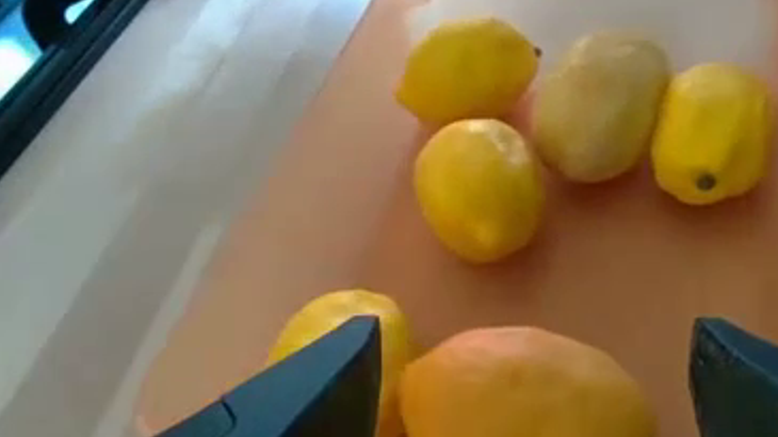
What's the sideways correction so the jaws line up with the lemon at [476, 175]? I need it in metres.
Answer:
That's 0.01 meters to the left.
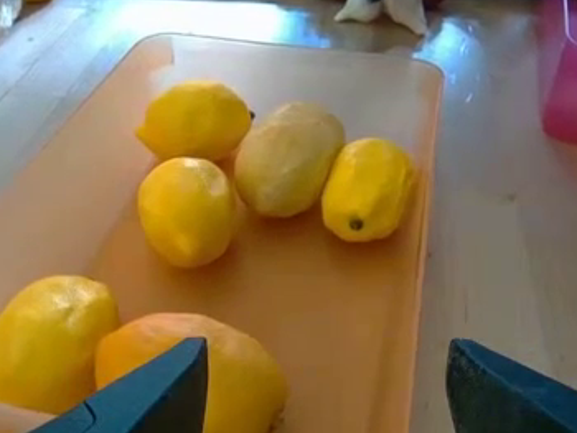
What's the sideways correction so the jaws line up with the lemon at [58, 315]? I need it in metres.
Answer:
That's 0.10 meters to the left.
